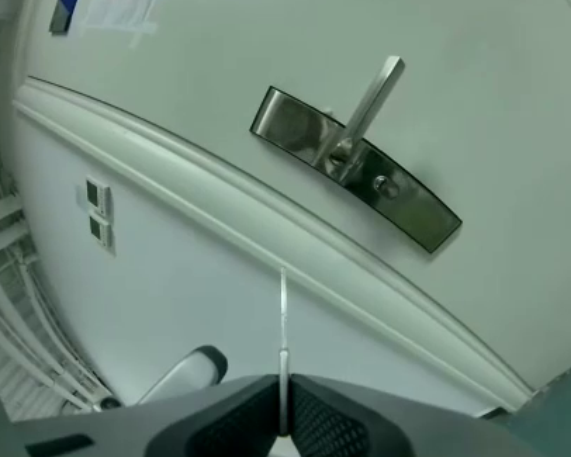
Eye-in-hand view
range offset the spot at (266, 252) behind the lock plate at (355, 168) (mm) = 73
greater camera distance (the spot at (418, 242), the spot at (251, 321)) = spot at (251, 321)
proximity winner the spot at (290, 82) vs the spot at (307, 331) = spot at (290, 82)
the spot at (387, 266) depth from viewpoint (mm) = 327
